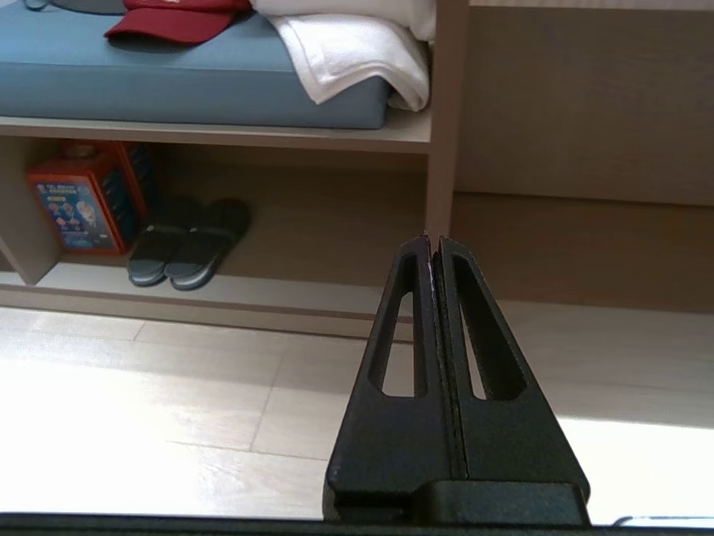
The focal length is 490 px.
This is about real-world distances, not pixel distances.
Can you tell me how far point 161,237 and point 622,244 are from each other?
1039 mm

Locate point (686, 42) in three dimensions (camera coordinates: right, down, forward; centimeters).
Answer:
(68.9, -47.1, 95.8)

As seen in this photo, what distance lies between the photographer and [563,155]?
116.7 cm

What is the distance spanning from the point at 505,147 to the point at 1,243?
1.092 meters

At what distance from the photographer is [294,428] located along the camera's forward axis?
0.820m

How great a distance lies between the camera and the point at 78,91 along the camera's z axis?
0.720 metres

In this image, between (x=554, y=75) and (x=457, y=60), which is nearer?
(x=457, y=60)

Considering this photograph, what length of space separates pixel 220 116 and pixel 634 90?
900 millimetres

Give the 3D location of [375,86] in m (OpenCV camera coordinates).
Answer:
(0.027, -0.243, 0.646)

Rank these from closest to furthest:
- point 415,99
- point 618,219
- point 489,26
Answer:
point 415,99 < point 489,26 < point 618,219

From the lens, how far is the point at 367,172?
1.248 meters

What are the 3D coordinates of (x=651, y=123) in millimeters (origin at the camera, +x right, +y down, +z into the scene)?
(689, -338, 1075)

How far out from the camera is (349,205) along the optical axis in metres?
1.151

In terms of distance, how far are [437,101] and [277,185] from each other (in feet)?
2.262

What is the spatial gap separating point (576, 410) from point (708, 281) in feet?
1.581

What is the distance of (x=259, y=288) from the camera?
0.969 metres

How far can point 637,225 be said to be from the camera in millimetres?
1139

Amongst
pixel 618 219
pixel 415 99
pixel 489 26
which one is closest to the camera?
pixel 415 99

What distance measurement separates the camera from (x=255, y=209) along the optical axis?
1164 mm

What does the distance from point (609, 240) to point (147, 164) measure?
1.093 meters

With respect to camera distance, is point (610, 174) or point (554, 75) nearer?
point (554, 75)

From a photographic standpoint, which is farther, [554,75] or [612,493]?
[554,75]

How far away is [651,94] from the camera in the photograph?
103.4 cm
